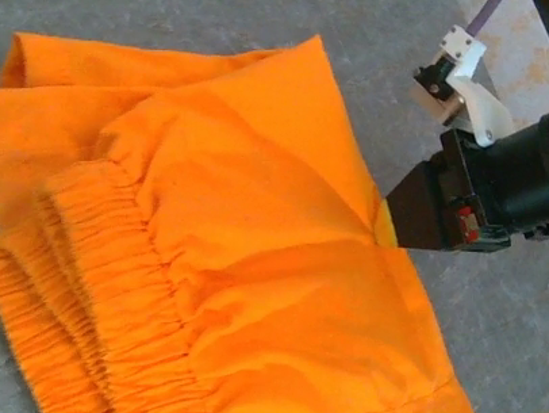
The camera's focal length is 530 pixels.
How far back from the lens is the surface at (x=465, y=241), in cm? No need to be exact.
around 30cm
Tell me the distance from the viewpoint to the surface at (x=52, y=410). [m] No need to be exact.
around 0.21m
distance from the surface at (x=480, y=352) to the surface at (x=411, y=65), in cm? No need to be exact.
around 30cm
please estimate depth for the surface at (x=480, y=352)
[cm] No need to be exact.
around 44cm
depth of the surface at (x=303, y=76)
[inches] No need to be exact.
around 15in
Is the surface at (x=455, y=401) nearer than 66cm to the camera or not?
yes
